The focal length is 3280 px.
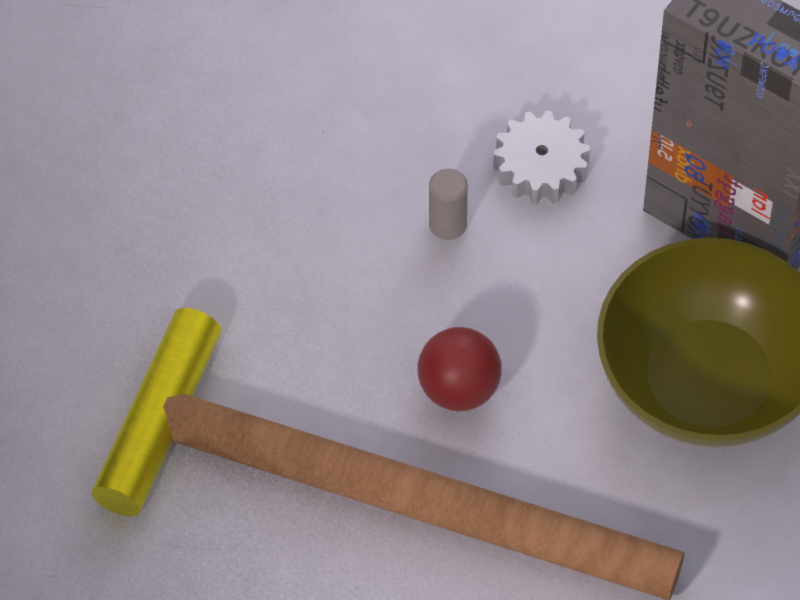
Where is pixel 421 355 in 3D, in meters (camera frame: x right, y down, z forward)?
(0.011, 0.028, 1.658)

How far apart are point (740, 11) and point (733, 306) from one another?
7.18 inches

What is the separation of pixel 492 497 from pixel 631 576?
0.260ft

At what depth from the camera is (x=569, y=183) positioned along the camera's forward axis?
1734mm

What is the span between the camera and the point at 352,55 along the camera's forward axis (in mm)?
1791

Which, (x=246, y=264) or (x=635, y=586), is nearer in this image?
(x=635, y=586)

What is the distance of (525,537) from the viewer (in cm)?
161.4

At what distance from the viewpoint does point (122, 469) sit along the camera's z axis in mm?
1630

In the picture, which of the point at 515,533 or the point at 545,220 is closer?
the point at 515,533

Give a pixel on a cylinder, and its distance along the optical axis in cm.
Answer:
(448, 204), 169.8 cm

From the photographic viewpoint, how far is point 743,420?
166.6cm

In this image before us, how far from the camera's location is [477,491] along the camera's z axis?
162.5cm

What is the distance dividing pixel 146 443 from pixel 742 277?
0.318 m

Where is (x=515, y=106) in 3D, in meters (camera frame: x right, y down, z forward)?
(0.062, -0.104, 1.773)

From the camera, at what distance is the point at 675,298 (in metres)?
1.694

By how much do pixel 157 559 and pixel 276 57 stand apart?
0.309 m

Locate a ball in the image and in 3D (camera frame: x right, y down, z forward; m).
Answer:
(459, 369), at (0.030, 0.035, 1.643)

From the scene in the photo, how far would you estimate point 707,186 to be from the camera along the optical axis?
1.679m
